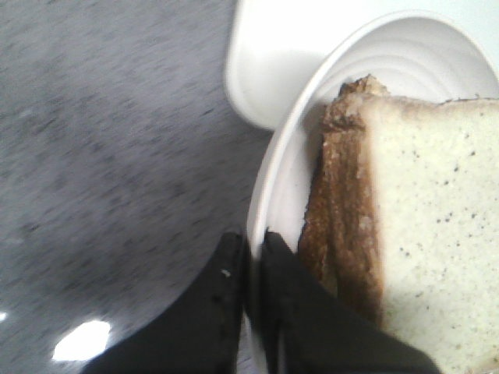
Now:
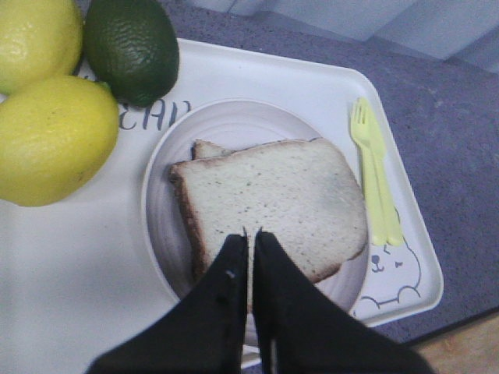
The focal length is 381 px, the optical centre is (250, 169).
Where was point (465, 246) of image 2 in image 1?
out of view
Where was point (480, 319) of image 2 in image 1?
out of view
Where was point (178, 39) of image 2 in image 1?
out of view
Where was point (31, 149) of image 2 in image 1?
out of view
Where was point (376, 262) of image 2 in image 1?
out of view
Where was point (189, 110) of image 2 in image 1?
out of view
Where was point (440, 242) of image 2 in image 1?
out of view
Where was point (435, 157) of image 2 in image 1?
out of view
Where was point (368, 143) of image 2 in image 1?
out of view
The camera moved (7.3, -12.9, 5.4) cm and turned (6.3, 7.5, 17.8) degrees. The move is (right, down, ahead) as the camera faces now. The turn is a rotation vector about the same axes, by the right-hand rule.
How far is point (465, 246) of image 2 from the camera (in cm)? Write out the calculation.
Same point in image 1: out of view, so can't triangulate
Depth ≈ 43.9 cm
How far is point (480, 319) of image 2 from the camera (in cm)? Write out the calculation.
Same point in image 1: out of view, so can't triangulate
Depth ≈ 38.6 cm
